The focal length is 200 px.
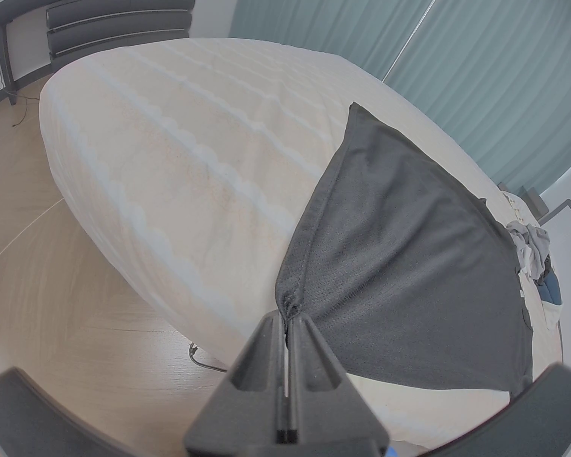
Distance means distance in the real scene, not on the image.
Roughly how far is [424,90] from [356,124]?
4.884 ft

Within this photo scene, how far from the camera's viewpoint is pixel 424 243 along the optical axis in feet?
0.583

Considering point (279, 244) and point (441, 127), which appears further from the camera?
point (441, 127)

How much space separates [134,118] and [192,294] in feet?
0.571

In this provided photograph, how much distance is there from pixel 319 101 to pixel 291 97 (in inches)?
2.48

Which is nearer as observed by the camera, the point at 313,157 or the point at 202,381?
the point at 313,157

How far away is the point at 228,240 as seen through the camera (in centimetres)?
12.7

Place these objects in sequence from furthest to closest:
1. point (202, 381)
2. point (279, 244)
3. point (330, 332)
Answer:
1. point (202, 381)
2. point (279, 244)
3. point (330, 332)

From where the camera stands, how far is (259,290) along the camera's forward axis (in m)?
0.120

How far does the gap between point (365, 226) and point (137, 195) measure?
0.597 feet

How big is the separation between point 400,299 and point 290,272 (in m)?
0.094

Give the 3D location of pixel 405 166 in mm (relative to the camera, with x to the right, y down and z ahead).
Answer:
(172, -86, 243)

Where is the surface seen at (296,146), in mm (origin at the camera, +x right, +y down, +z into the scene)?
(13, -90, 204)

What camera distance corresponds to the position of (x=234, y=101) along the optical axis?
209 mm

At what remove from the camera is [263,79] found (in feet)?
0.919

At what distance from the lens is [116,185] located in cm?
11.7

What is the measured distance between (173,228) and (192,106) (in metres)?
0.148

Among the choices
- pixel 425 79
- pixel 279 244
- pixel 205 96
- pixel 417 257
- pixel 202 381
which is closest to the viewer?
pixel 279 244

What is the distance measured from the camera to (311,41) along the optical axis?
4.143ft

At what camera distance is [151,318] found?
1.295 feet

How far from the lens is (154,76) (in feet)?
0.609

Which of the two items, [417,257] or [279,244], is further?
[417,257]

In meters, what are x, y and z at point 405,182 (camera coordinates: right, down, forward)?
(0.152, -0.057, 0.220)
